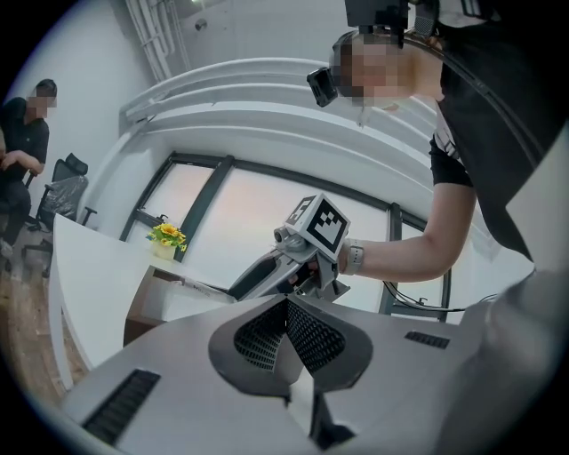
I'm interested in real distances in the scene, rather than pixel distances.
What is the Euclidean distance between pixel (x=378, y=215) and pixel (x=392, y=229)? Roughly 189 millimeters in a straight line.
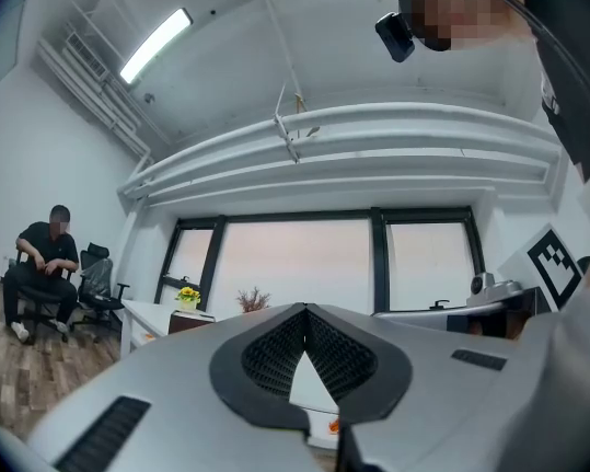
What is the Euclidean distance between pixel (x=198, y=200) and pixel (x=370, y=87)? Roughly 2429 millimeters in a straight line.
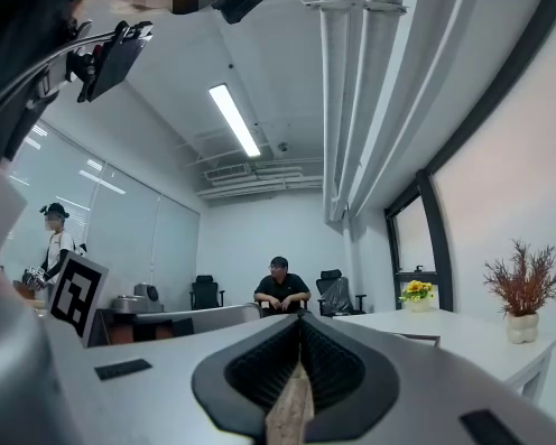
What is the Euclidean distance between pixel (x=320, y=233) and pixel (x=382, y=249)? Roughly 1431 millimeters in a straight line.
